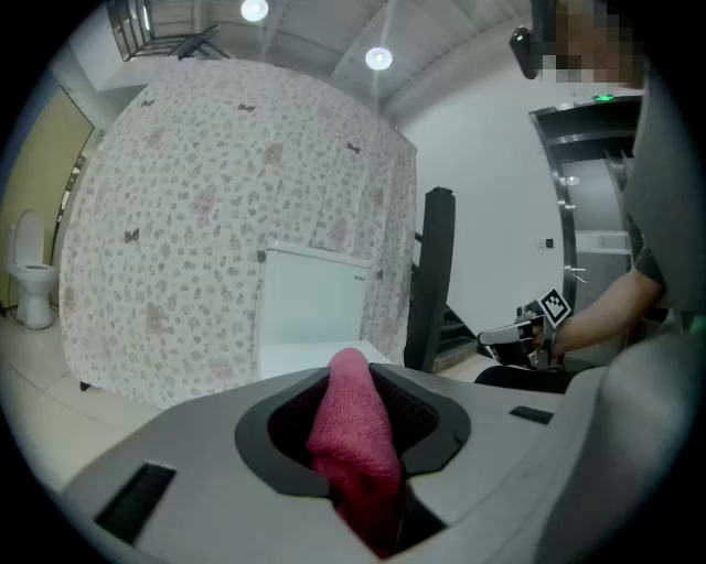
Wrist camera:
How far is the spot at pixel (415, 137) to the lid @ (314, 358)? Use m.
4.110 m

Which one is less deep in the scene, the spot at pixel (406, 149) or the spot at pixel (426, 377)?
the spot at pixel (426, 377)

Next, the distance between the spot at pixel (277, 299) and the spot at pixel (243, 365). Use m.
0.405 m

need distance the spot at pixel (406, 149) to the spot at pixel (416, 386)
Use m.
1.489 m

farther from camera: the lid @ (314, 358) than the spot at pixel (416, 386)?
yes

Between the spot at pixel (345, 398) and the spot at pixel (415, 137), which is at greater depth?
the spot at pixel (415, 137)

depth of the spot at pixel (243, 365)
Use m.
0.572 m

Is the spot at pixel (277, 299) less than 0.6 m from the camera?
yes

